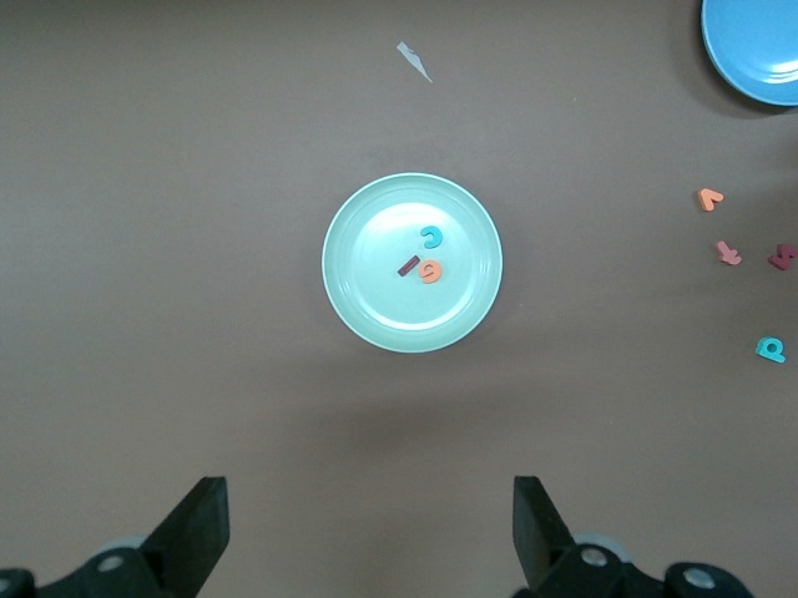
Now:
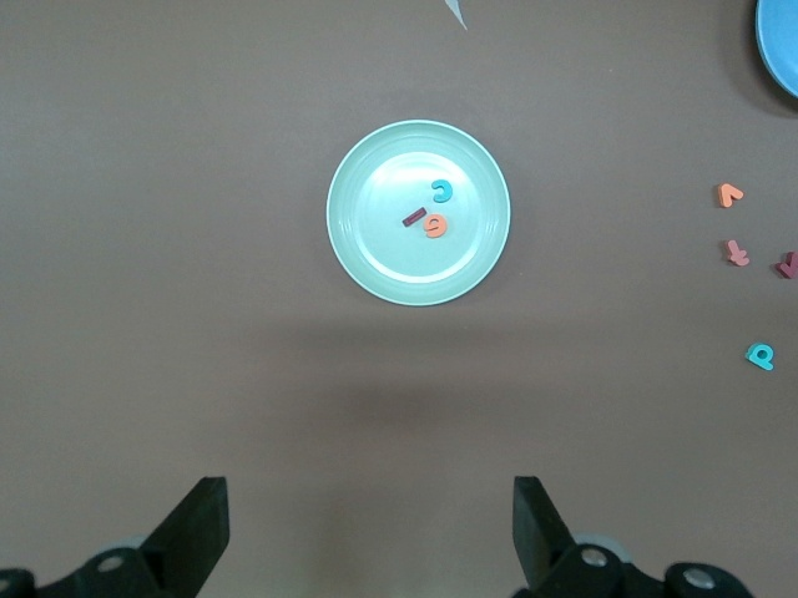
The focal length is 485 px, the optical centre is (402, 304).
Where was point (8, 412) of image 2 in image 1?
[33, 517]
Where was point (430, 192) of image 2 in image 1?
[421, 240]
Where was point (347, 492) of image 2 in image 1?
[382, 547]
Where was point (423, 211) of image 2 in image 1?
[416, 258]
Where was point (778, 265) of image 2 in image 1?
[771, 259]
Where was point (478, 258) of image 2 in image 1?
[477, 296]
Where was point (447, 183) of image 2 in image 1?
[435, 229]
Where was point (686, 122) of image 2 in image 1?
[655, 137]
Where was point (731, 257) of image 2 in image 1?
[722, 257]
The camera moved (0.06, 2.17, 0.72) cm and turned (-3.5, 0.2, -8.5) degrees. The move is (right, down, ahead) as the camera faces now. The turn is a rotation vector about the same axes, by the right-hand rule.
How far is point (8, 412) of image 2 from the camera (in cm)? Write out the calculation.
In image 1: (33, 517)
Lens distortion: small
Corrected for the turn = (33, 517) rotated by (3.5, -0.2, 8.5) degrees = (13, 428)
Disparity in y = 428 - 412 = 16 px
Pixels from centre = 428 - 304 = 124 px
Depth = (focal length × move down - pixels from centre × move ahead) / disparity = (485 × 2.17 - 124 × 0.72) / 16 = (1052.45 - 89.28) / 16 = 963.17 / 16 = 60.2 cm
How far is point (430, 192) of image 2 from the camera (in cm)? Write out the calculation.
In image 1: (421, 240)
Lens distortion: small
Corrected for the turn = (421, 240) rotated by (3.5, -0.2, 8.5) degrees = (431, 213)
Disparity in y = 213 - 192 = 21 px
Pixels from centre = 213 - 304 = -91 px
Depth = (focal length × move down - pixels from centre × move ahead) / disparity = (485 × 2.17 - (-91) × 0.72) / 21 = (1052.45 - (-65.52)) / 21 = 1117.97 / 21 = 53.2 cm
